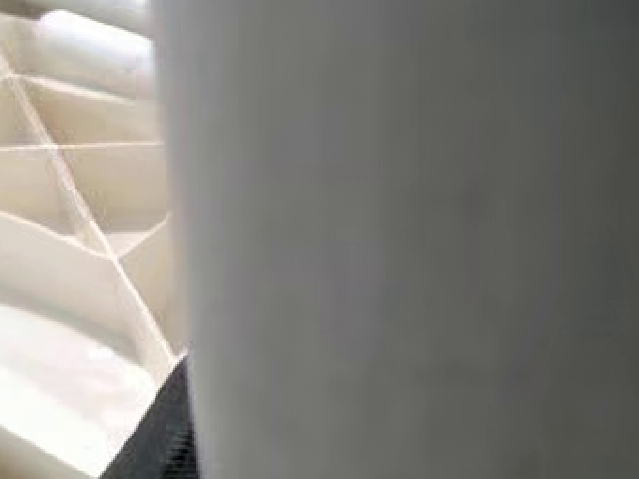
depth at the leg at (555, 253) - 54 mm.
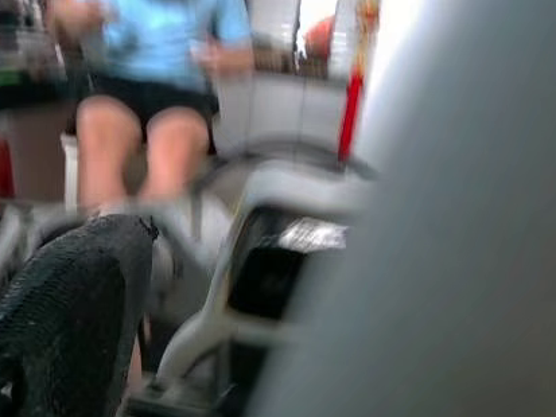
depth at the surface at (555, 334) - 122 mm.
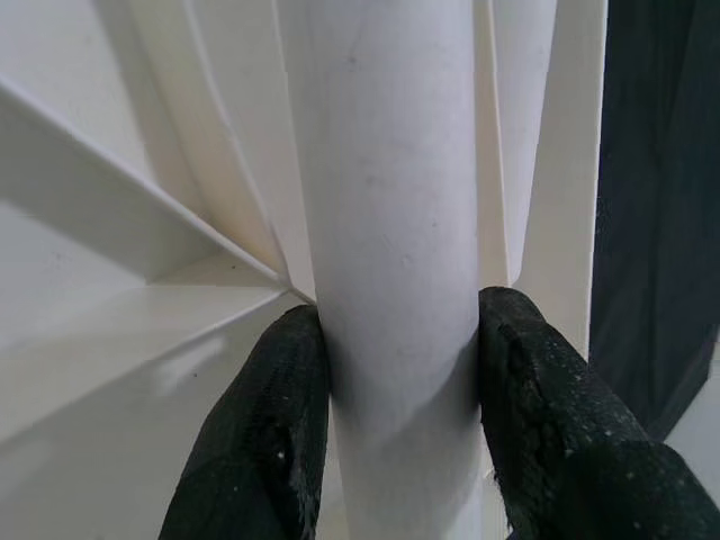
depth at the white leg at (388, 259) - 77 mm.
